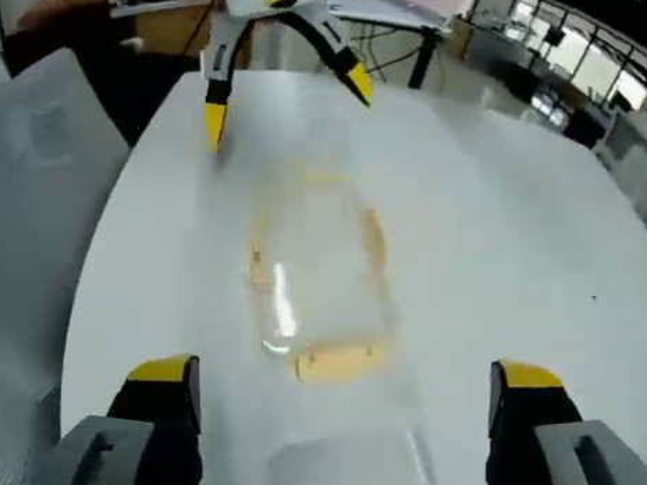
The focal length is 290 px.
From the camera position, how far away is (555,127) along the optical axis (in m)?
2.65

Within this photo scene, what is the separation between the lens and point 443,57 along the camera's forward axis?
10.721ft

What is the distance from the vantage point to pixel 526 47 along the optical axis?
2.92 metres

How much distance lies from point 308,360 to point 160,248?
0.16m

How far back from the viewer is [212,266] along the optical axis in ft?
0.75

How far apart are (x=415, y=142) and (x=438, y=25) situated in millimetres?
293

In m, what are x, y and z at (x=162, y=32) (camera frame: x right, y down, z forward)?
(-0.947, -1.184, 1.176)

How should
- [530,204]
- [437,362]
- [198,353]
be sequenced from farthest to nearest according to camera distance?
[530,204] > [437,362] > [198,353]

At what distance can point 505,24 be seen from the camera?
123.23 inches

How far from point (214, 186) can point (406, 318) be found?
0.22m

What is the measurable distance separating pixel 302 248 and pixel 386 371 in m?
0.12

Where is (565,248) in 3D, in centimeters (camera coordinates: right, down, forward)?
(34.7, 1.1, 31.9)

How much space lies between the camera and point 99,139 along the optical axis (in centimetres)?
25.2

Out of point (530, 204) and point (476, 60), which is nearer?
point (530, 204)

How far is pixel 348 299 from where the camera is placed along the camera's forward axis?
229 mm

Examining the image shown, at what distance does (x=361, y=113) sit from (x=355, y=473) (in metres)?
0.45

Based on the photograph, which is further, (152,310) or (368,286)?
(368,286)

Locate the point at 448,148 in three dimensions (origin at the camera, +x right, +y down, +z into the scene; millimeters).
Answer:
(191, -145, 406)

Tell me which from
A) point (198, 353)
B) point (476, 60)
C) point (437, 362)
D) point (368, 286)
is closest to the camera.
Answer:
point (198, 353)

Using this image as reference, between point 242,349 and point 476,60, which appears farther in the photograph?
point 476,60

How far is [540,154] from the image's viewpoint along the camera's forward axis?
496mm

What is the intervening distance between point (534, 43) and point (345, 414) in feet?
17.52

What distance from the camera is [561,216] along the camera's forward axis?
367 millimetres
